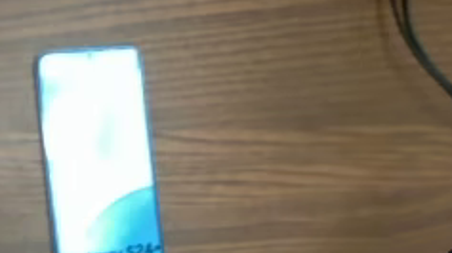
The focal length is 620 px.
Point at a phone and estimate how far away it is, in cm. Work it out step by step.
Position in the image: (88, 77)
Edges: (46, 168), (150, 157)
Apparent size = sqrt((150 - 46)^2 + (168 - 157)^2) = 105 px
Actual size ≈ 7.4 cm
Depth = focal length * actual size / apparent size = 620 * 7.4 / 105 = 43.7 cm
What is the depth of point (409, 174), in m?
0.526
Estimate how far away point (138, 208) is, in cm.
43.5
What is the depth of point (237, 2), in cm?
49.9
